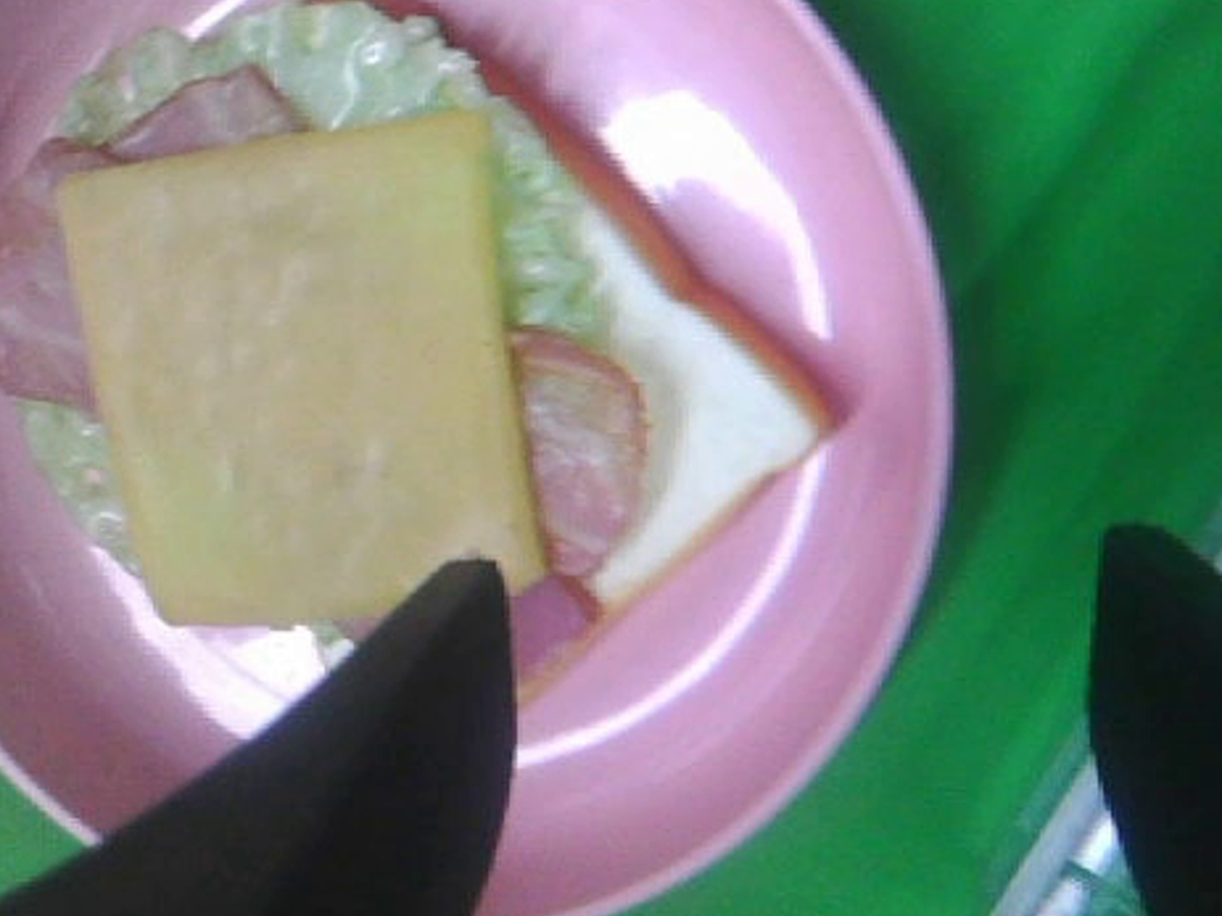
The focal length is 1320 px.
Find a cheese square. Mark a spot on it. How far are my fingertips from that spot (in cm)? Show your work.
Where the fingertips would meet: at (778, 639), depth ≈ 12.0 cm
Cheese square: at (291, 291), depth ≈ 24.4 cm
Ahead = object depth − fingertip depth = 24.4 − 12.0 = 12.4 cm
Right of the fingertips ≈ -8.9 cm
Down from the fingertips ≈ -3.2 cm
Total distance = √(ahead² + right² + down²) = √(12.4² + (-8.9)² + (-3.2)²) = 15.6 cm
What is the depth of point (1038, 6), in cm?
24.9
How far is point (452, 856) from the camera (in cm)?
10.1
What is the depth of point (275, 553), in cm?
25.0
